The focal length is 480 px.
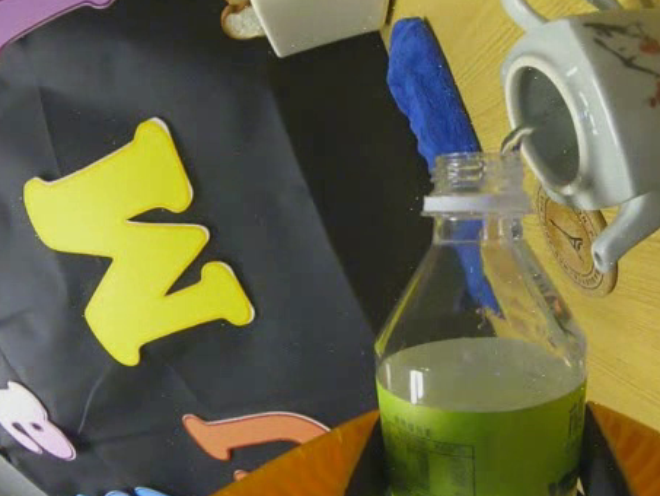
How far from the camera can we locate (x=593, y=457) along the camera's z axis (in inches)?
3.69

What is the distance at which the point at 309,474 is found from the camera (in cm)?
10.2

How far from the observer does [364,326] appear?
0.62 metres

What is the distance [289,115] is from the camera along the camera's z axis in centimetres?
56.8

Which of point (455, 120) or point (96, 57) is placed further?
point (96, 57)

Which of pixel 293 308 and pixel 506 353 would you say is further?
pixel 293 308

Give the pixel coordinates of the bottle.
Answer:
(481, 448)

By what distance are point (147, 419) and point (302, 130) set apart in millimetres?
582

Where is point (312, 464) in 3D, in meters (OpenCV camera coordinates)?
(-0.008, 0.061, 0.107)

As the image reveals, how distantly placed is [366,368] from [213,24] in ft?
1.87

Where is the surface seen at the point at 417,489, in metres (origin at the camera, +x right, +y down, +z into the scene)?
(0.017, 0.070, 0.103)

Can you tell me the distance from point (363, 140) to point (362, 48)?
0.14 m

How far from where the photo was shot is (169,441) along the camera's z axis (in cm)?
71.8

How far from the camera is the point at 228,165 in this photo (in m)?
0.58

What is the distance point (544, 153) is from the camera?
129mm

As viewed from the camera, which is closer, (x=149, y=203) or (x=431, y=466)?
(x=431, y=466)

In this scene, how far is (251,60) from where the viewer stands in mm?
554

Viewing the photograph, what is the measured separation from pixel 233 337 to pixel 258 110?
0.34 m
